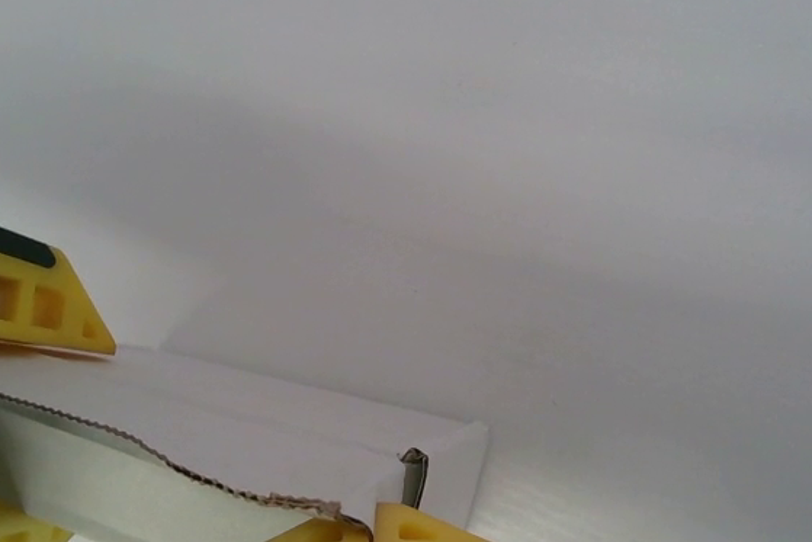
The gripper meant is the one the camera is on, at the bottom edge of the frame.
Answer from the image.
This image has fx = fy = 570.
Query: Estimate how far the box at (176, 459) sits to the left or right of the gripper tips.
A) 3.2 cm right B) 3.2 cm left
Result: B
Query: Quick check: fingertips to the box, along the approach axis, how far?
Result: 0.5 cm
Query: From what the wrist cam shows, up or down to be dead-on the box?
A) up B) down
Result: A
